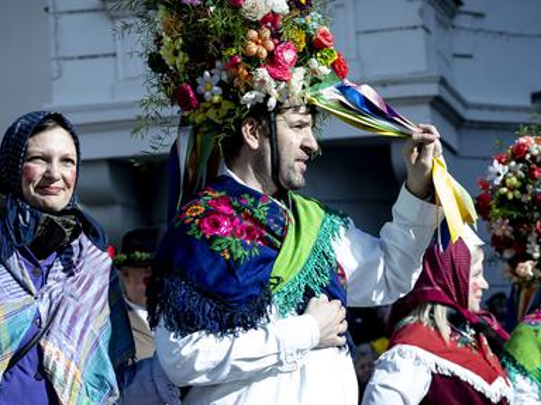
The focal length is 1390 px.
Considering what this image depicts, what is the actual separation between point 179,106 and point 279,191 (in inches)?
16.4

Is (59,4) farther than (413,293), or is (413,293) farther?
(59,4)

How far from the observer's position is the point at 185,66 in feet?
14.3

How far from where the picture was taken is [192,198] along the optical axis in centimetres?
440

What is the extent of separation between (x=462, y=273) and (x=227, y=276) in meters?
1.93

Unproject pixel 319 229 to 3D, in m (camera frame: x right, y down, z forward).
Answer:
(0.15, 0.08, 4.23)

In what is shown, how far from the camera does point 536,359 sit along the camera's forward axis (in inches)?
247

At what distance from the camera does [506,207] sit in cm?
687

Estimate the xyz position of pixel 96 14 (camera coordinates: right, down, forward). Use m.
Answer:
(-1.49, -1.61, 11.88)

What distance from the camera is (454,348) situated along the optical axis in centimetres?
559

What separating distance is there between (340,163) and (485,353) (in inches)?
244

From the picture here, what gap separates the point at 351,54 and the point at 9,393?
775 cm

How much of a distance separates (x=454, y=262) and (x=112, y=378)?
6.14 feet

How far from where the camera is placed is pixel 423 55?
11414mm

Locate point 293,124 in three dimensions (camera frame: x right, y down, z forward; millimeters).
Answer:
(72, -242, 4308)

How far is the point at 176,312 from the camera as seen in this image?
397 cm

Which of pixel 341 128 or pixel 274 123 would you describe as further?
pixel 341 128

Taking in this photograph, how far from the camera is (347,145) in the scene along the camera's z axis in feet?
38.4

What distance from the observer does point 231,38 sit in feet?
14.1

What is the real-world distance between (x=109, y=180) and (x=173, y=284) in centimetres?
791

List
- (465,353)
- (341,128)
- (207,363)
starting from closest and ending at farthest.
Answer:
(207,363), (465,353), (341,128)

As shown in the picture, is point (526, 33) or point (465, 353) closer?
point (465, 353)

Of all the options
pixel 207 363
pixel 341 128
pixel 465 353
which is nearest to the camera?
pixel 207 363
